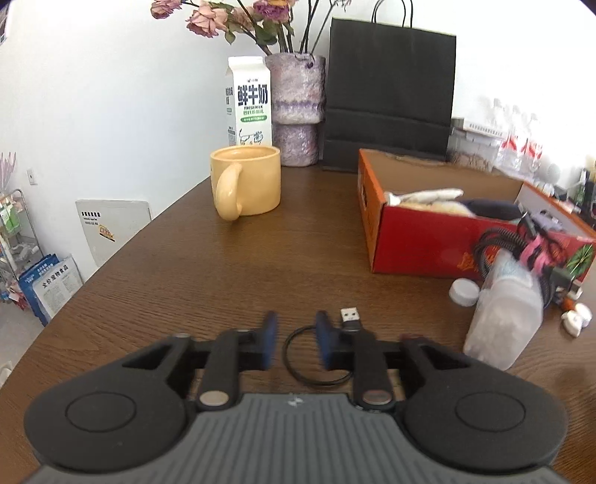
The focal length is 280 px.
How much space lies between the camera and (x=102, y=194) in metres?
0.83

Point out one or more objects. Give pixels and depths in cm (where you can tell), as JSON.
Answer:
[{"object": "wooden bench", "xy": [156, 282], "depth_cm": 24.1}, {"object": "red box", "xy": [439, 246], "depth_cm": 23.0}, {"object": "looped black cable", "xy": [298, 354]}]

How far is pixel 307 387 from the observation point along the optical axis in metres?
0.16

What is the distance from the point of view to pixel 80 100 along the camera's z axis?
641mm

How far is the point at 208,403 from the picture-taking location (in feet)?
0.18

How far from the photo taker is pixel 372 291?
0.24 m

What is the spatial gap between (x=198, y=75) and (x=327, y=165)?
0.42 metres

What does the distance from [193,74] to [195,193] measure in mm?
402

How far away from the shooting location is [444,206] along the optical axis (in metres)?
0.30

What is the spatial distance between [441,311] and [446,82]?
45.8cm

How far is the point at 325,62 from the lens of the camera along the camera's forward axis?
470 mm

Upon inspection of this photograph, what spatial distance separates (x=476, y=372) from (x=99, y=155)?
1.06m

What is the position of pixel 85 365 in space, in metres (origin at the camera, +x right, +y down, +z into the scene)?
(-0.161, 0.088, 0.152)

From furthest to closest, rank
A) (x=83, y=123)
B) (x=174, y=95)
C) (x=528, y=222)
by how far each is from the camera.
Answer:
(x=83, y=123), (x=174, y=95), (x=528, y=222)

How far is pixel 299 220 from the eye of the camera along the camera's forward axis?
0.35m

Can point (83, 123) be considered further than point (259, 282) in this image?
Yes

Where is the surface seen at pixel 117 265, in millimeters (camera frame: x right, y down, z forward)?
(-199, 18, 263)

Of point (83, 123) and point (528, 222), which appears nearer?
point (528, 222)
